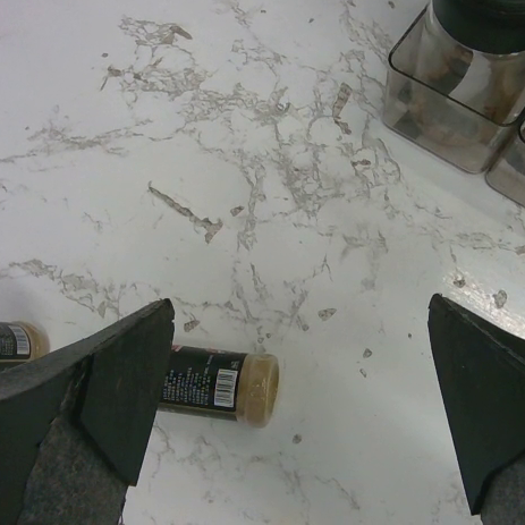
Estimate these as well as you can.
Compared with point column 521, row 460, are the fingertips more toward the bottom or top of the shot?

top

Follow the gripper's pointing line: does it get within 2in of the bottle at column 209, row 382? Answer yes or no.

no

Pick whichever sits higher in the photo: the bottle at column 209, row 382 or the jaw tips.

the jaw tips

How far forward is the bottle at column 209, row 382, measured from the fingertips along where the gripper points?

roughly 0.6in

